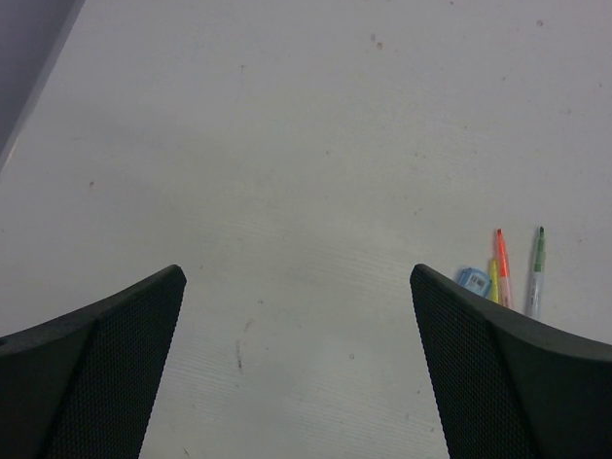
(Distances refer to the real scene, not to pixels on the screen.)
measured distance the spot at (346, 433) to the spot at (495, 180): 271 millimetres
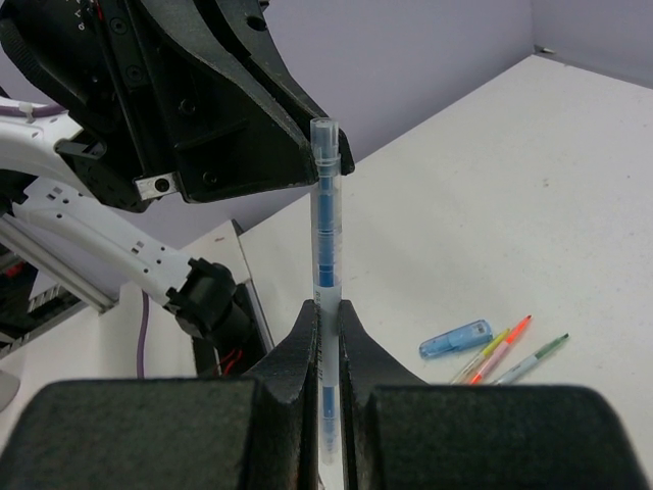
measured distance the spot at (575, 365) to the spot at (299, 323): 397 millimetres
